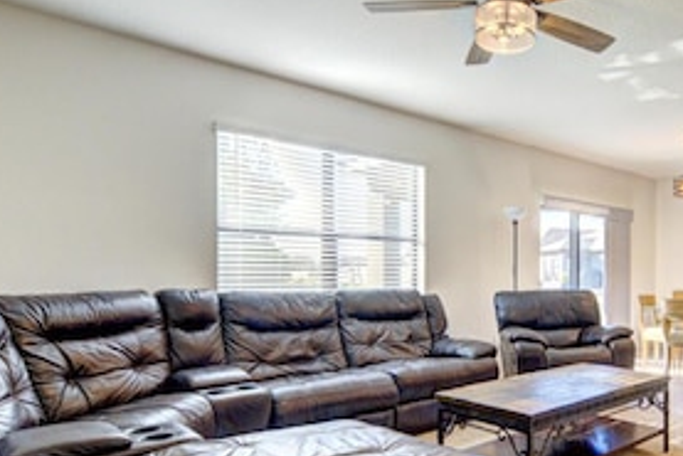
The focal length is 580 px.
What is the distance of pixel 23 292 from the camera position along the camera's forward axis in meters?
3.87

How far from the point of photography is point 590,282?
23.2 ft

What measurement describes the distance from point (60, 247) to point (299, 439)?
2187mm

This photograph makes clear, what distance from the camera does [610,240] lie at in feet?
23.6

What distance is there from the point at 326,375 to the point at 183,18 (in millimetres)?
2256

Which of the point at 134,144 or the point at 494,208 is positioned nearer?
the point at 134,144

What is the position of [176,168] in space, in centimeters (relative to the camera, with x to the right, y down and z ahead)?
(-97, -37, 435)

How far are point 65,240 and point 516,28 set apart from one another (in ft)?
9.52

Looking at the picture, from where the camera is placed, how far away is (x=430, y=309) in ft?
15.8

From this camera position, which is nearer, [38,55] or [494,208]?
[38,55]

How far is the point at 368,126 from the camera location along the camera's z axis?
201 inches

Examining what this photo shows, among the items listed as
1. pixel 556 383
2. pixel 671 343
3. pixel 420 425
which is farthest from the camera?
pixel 671 343

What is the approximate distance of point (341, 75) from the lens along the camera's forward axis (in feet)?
14.6

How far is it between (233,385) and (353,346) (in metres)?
1.06

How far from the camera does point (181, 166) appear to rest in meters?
4.36

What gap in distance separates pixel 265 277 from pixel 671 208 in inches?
237

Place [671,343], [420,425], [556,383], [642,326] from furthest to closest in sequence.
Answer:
[642,326] > [671,343] > [420,425] > [556,383]

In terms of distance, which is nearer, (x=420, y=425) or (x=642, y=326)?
(x=420, y=425)

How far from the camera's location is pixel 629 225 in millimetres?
7337

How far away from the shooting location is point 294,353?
4.15m

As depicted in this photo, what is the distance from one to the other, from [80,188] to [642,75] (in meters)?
3.66

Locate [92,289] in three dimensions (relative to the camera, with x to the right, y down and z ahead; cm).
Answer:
(-136, 39, 406)

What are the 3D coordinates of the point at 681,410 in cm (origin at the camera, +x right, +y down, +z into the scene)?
(279, 151, 414)
